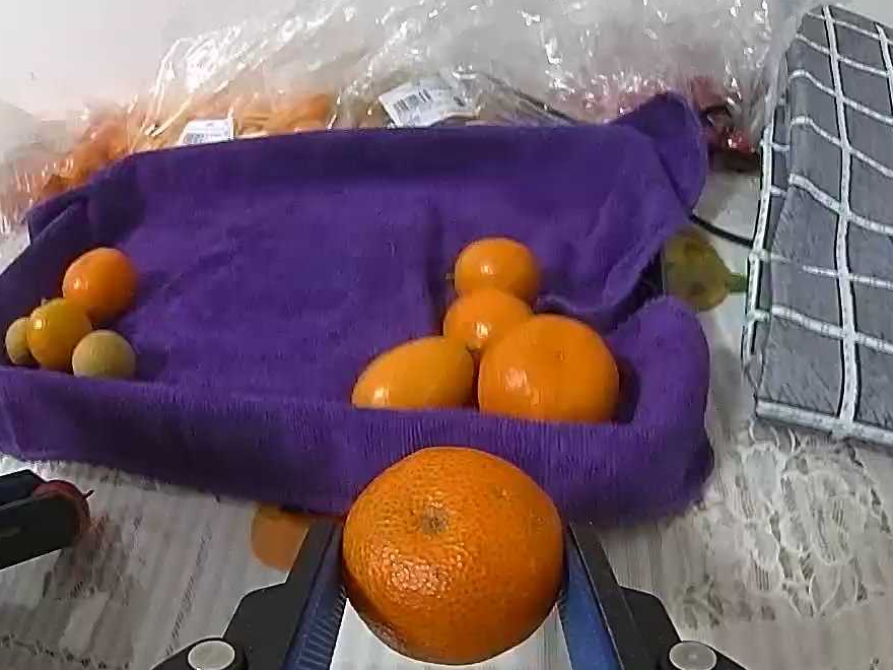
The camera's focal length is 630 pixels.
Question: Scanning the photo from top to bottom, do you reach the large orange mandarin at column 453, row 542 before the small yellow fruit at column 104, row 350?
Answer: no

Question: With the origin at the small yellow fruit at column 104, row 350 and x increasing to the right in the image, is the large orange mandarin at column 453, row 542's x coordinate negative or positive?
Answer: positive

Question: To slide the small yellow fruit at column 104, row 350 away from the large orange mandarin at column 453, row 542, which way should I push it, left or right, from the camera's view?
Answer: left

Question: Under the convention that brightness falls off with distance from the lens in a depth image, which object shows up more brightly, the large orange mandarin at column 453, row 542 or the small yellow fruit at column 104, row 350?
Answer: the large orange mandarin

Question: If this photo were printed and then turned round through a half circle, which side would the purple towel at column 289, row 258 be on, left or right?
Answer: right

